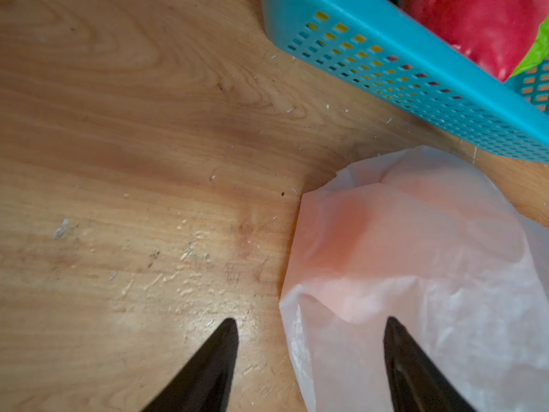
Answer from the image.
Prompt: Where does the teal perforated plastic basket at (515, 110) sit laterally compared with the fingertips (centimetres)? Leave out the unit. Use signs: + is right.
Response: +10.4

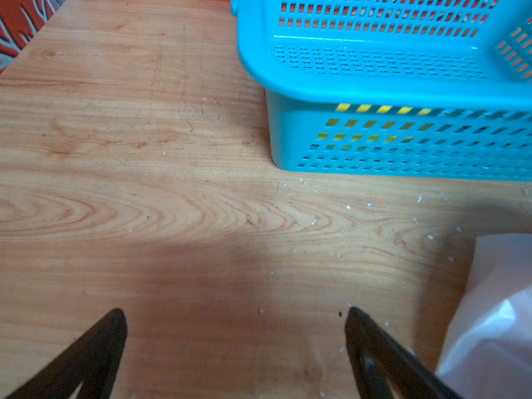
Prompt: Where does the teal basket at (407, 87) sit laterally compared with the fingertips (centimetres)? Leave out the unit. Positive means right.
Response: +7.1

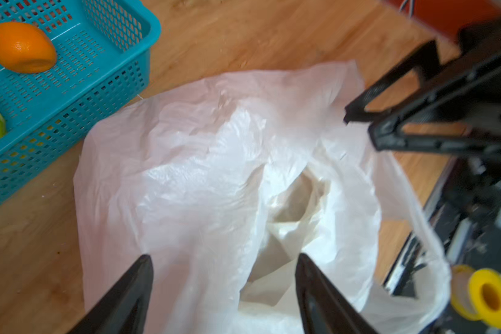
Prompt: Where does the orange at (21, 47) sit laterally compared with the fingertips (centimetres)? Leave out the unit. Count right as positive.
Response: -28.6

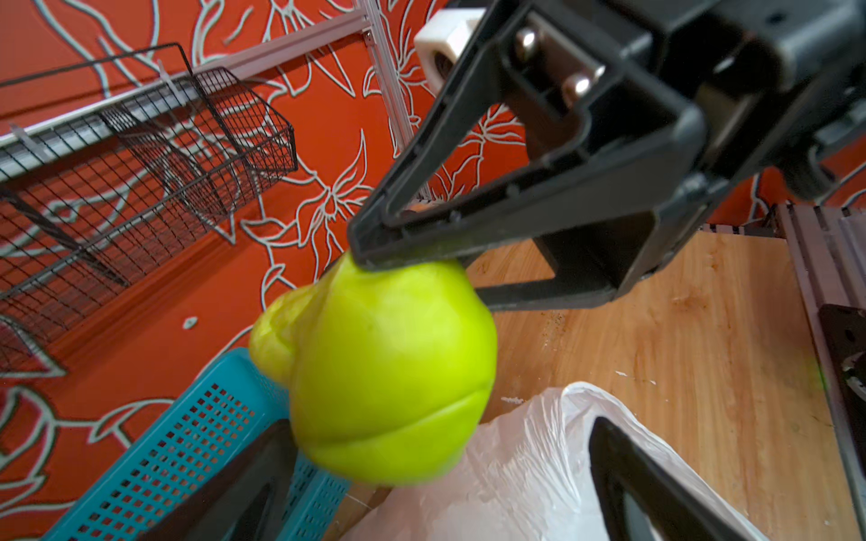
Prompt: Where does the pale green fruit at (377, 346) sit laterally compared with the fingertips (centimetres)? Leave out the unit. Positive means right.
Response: -1.4

